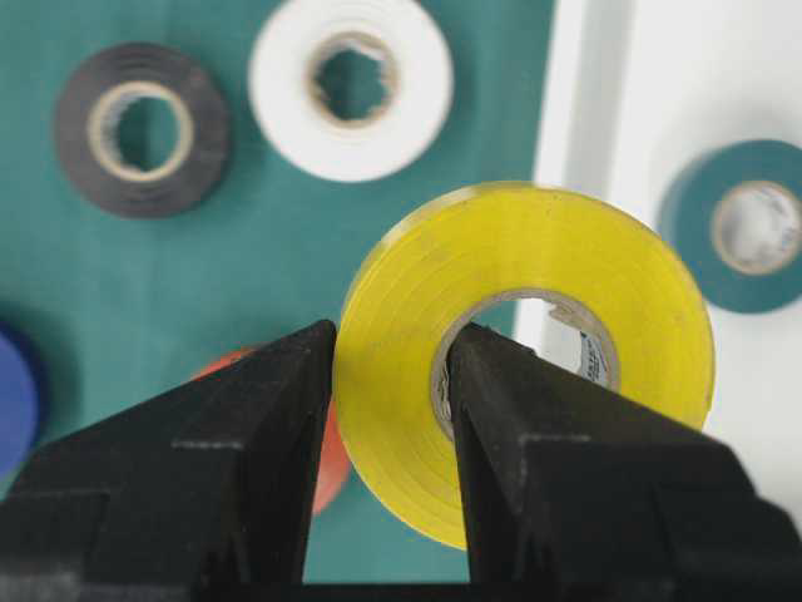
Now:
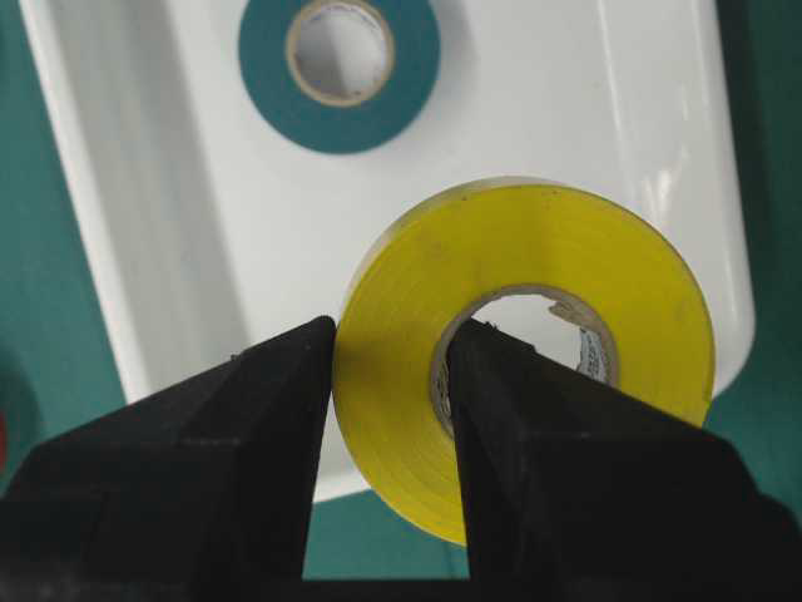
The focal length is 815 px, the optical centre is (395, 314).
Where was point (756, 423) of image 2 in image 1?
out of view
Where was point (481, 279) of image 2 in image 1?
moved
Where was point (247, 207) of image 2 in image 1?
hidden
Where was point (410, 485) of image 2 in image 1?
moved
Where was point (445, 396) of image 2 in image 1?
moved
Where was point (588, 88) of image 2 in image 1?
out of view
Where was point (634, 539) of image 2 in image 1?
on the gripper
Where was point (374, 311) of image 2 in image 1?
moved
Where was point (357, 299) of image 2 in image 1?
moved
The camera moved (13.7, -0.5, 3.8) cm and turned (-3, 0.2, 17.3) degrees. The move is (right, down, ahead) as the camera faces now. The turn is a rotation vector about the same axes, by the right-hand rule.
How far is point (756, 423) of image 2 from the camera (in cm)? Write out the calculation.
Match in image 1: out of view, so can't triangulate
Depth by eye ~ 34.0 cm
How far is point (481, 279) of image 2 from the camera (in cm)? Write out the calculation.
Match in image 1: it moved, so can't triangulate
Depth by eye ~ 14.2 cm
